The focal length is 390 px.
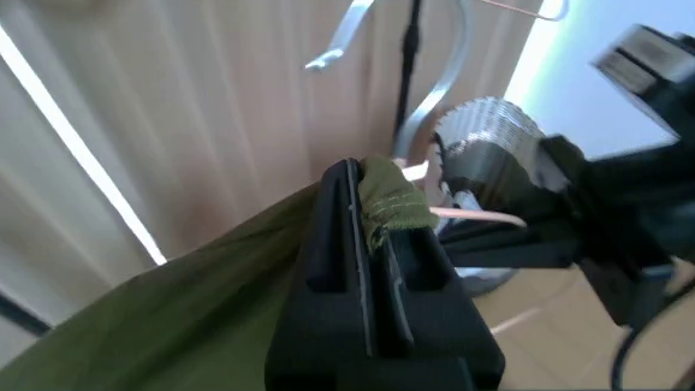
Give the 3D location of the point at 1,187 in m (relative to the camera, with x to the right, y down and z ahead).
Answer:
(-0.516, -0.012, 0.564)

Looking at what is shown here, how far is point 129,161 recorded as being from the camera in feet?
2.222

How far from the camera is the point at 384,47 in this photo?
890 mm

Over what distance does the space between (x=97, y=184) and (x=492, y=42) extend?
44.84 inches

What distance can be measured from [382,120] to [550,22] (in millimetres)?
696

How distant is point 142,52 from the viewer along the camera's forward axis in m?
0.569

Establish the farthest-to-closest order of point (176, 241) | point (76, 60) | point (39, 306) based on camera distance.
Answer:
point (176, 241)
point (39, 306)
point (76, 60)

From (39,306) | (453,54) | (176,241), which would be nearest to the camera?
(39,306)

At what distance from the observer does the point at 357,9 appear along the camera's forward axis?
763mm

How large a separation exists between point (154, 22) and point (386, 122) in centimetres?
67.2

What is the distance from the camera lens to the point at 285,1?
0.653 metres

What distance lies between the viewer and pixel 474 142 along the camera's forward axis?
1206 mm

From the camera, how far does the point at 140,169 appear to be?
2.299 feet

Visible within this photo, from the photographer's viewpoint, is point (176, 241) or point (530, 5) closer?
point (176, 241)

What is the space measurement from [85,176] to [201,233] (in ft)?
1.109

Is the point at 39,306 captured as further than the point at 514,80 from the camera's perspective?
No

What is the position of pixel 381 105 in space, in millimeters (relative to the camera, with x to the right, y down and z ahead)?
(86, -234, 1027)

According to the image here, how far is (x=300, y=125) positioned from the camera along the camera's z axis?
88.4cm

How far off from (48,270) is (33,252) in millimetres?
60

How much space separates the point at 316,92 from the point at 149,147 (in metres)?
0.354

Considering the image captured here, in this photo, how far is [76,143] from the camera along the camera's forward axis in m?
0.577

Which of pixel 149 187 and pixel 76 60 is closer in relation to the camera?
pixel 76 60

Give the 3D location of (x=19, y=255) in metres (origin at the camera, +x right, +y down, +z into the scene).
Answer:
(-0.556, 0.102, 0.644)
